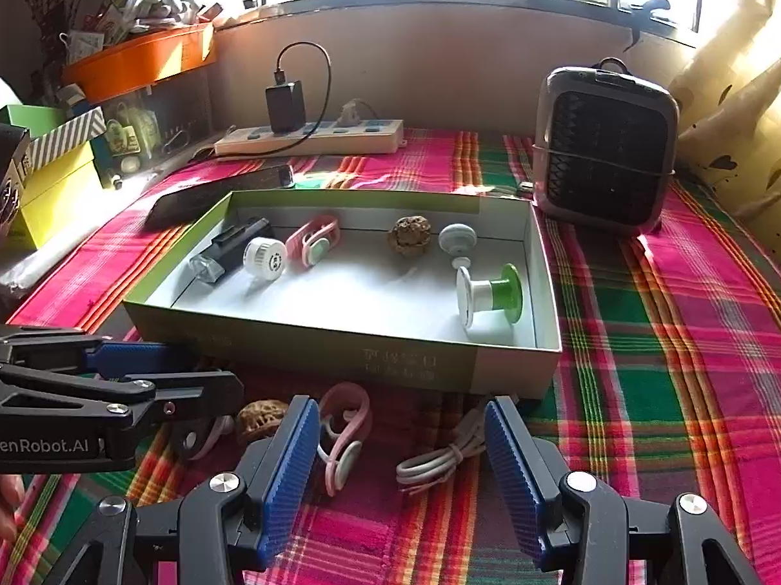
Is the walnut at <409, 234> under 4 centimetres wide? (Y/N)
Y.
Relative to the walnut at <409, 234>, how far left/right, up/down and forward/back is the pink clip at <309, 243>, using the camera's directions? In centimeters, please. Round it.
left: 7 / down: 0 / forward: 1
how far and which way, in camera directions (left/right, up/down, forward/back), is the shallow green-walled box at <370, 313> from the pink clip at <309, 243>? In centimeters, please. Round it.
right: 4 / down: 5 / back: 3
